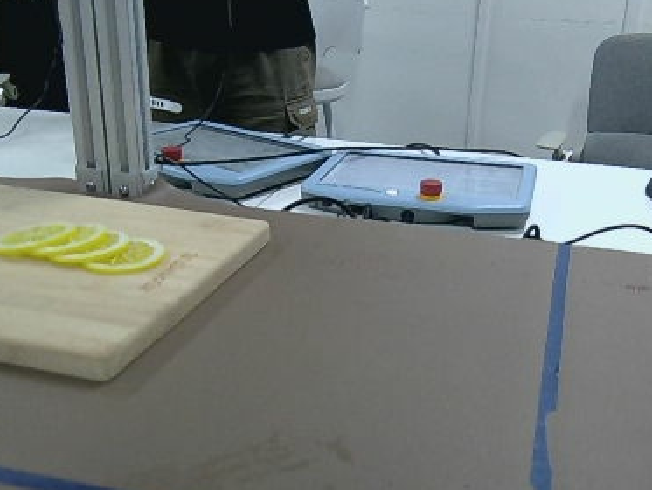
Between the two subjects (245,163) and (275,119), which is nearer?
(245,163)

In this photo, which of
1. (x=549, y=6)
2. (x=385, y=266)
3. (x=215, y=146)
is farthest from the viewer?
(x=549, y=6)

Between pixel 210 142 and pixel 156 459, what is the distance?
2.962 feet

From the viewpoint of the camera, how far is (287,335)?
0.509m

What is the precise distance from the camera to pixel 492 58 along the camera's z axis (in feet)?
8.217

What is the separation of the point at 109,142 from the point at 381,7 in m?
1.964

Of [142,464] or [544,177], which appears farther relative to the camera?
[544,177]

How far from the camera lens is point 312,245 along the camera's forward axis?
2.149ft

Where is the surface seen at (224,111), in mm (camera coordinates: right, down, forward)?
(-213, -281, 1758)

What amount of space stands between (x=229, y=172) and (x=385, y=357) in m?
0.671

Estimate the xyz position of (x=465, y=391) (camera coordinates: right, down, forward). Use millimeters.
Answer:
(79, 82, 448)

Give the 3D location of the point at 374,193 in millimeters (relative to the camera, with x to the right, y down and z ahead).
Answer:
(63, -65, 1037)

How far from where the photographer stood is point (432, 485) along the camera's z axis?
14.49 inches

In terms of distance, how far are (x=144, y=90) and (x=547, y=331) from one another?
40.8 centimetres

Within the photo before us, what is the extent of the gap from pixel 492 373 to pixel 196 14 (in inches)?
54.44

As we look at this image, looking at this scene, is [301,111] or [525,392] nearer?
[525,392]

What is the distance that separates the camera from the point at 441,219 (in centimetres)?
100.4

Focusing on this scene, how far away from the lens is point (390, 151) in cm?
124.3

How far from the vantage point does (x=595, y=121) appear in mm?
2104

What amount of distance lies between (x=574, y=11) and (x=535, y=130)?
36.5cm

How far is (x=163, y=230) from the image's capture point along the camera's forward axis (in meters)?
0.632

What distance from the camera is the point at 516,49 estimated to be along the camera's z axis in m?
2.477

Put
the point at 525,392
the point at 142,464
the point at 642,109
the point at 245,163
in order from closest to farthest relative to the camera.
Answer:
the point at 142,464 < the point at 525,392 < the point at 245,163 < the point at 642,109
